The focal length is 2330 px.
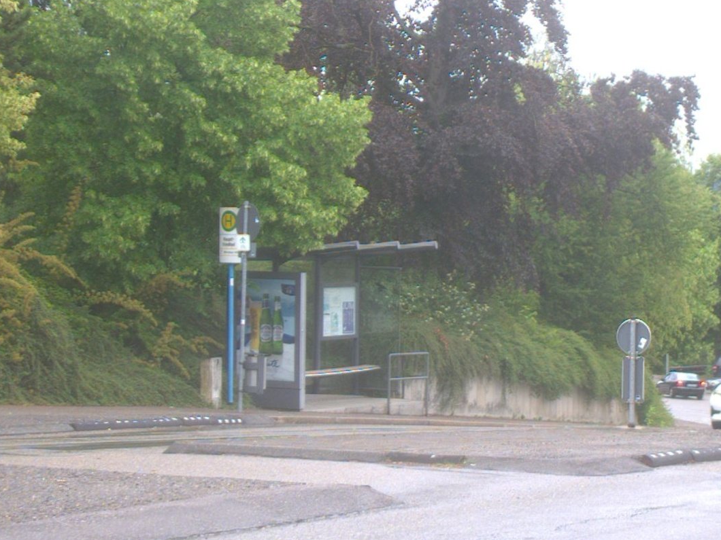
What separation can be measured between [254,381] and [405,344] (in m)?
6.16

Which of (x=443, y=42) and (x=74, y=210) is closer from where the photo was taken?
(x=74, y=210)

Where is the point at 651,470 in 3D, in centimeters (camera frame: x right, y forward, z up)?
(254, 2040, -174)

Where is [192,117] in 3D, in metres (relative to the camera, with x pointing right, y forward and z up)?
(-2.73, 37.66, 2.45)

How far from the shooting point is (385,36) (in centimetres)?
4619

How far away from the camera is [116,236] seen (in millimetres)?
36941

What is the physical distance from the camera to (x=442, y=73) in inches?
1880

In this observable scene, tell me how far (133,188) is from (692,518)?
2348 cm

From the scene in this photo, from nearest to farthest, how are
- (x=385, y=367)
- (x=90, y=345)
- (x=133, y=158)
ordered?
(x=90, y=345) → (x=133, y=158) → (x=385, y=367)

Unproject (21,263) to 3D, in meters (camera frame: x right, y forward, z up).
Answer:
(-4.86, 33.26, 0.09)

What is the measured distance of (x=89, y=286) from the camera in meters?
40.1

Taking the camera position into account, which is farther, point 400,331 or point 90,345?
point 400,331

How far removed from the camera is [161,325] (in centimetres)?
3831

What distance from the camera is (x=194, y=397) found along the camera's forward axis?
3686cm

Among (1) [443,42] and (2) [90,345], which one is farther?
(1) [443,42]

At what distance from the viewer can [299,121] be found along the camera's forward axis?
1487 inches

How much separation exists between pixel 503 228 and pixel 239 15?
1135 centimetres

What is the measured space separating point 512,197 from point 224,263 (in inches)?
452

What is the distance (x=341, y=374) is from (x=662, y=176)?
54.1 ft

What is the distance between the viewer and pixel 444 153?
155 ft

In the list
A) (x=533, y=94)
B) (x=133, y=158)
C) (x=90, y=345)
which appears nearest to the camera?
(x=90, y=345)

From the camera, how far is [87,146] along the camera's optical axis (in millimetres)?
37255

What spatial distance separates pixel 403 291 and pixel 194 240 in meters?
8.02
